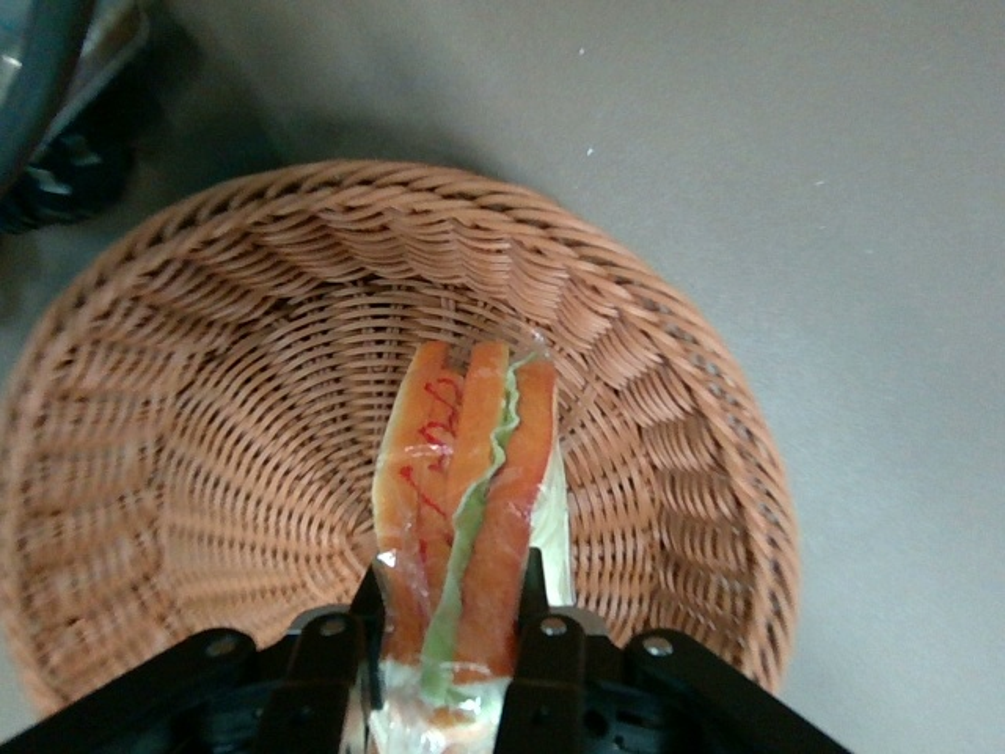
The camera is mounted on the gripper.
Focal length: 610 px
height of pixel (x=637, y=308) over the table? 6 centimeters
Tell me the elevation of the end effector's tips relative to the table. 10 centimeters
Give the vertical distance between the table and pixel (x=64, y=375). 5 centimeters
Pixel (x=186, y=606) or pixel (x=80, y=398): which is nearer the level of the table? Pixel (x=186, y=606)
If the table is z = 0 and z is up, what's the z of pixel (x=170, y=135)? 0 centimeters
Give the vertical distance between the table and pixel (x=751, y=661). 6 centimeters
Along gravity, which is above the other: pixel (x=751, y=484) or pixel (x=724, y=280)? Pixel (x=751, y=484)
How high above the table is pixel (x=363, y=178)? 5 centimeters
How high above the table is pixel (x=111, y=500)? 2 centimeters
